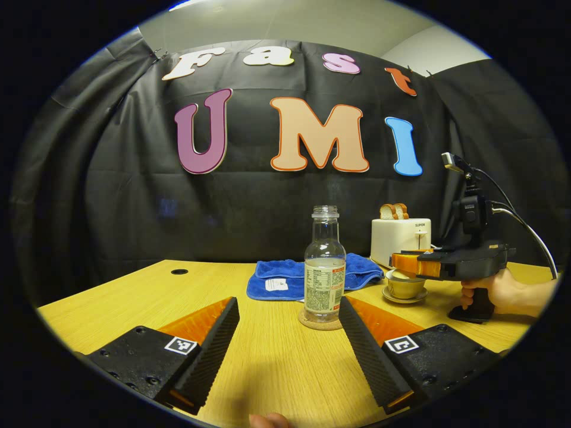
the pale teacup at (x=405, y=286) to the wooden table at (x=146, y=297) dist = 52.6cm
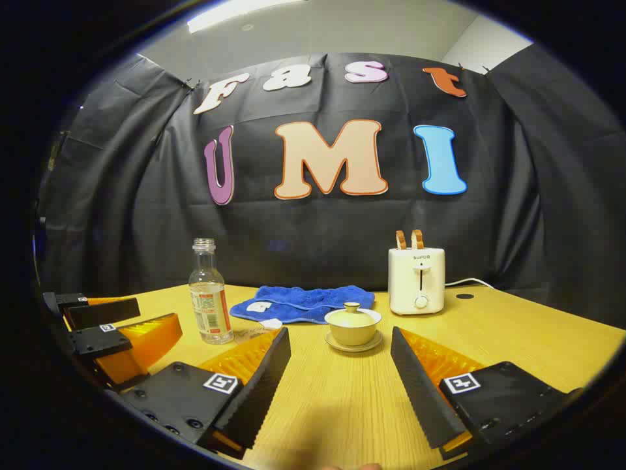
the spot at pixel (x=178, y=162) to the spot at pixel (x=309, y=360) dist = 109.3cm
